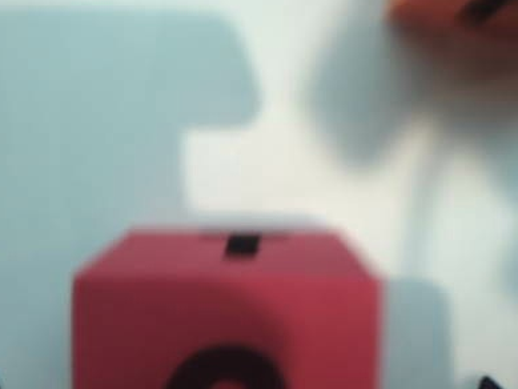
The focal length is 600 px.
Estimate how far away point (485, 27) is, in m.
0.141
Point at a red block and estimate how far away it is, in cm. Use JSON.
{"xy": [225, 348], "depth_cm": 9.8}
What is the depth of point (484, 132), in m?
0.150
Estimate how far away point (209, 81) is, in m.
0.144
